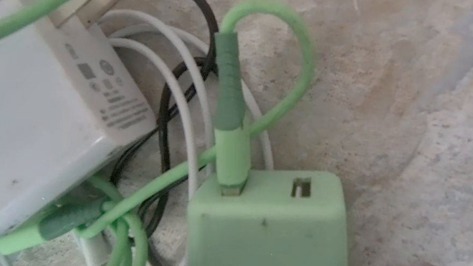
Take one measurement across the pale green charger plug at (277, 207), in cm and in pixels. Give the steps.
Real span ≈ 3.7 cm
Opposite edges: (188, 209), (345, 207)
Span in the image = √((345 − 188)² + (209 − 207)²) = 157 px
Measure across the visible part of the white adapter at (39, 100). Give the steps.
Real span ≈ 4.1 cm
Opposite edges: (1, 40), (87, 176)
Span in the image = √((87 − 1)² + (176 − 40)²) = 161 px
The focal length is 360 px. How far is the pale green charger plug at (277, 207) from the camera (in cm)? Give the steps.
Depth = focal length × real span ÷ span in the image = 360 × 3.7 ÷ 157 = 8.5 cm
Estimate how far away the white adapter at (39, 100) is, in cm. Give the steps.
Depth = focal length × real span ÷ span in the image = 360 × 4.1 ÷ 161 = 9.2 cm
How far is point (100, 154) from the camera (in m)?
0.10
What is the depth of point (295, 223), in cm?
8.3
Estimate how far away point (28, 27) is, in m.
0.10
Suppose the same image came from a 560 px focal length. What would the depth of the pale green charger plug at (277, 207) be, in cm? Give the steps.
Depth = focal length × real span ÷ span in the image = 560 × 3.7 ÷ 157 = 13.2 cm
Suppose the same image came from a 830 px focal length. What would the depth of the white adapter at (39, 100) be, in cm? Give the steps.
Depth = focal length × real span ÷ span in the image = 830 × 4.1 ÷ 161 = 21.1 cm
